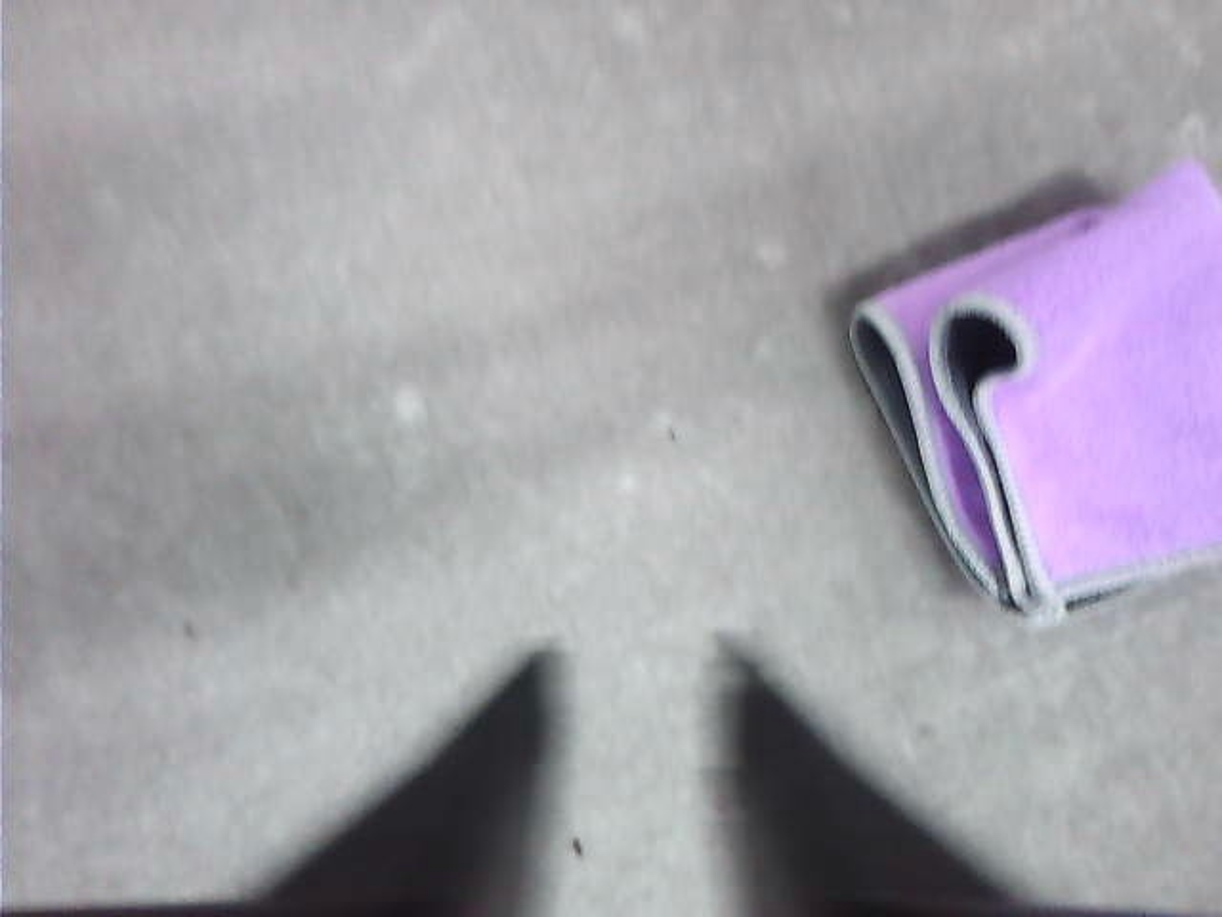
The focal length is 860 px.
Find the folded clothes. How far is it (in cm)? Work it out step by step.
Position in the image: (1070, 430)
Endpoints: (1019, 234), (1162, 576)
Size in the image = sqrt((1162 - 1019)**2 + (576 - 234)**2) = 371 px
True size ~ 12.3 cm
Depth = focal length * true size / size in the image = 860 * 12.3 / 371 = 28.5 cm
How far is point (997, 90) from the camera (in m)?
0.313
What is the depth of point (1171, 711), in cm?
29.5
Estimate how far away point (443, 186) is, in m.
0.272
